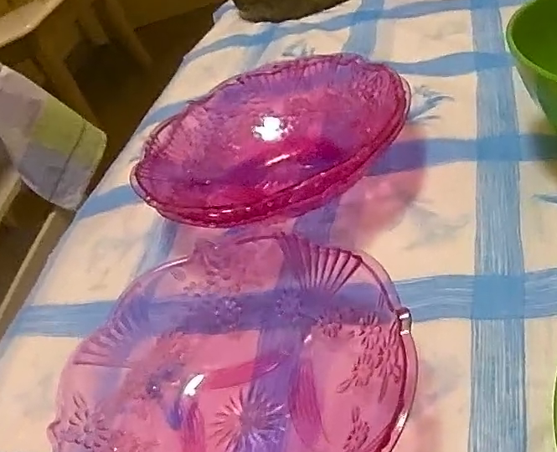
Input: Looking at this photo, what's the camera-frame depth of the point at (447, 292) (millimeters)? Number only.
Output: 311
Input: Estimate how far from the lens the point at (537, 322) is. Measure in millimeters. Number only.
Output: 278
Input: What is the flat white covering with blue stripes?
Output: A tablecloth
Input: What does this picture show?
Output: It shows see-through pink glass dishes with moulded patterns set out on a table covered with a patterned cloth.
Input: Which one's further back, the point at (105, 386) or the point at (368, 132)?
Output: point at (368, 132)
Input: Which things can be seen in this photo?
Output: Pink glass dishes, part of a green bowl, a checked tablecloth and some hanging cloth are in view.
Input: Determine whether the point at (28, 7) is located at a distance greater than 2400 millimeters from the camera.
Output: No.
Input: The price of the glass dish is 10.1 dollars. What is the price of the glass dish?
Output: 10.1 dollars
